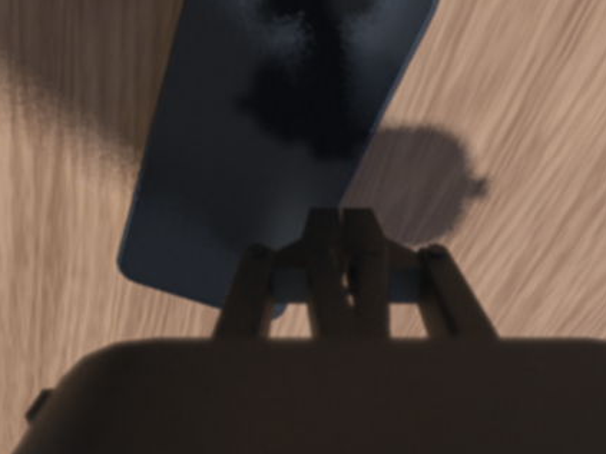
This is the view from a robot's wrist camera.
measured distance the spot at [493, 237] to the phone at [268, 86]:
11.0 cm
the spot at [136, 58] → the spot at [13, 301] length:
13.0 cm
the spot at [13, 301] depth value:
20.4 cm
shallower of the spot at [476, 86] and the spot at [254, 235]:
the spot at [476, 86]
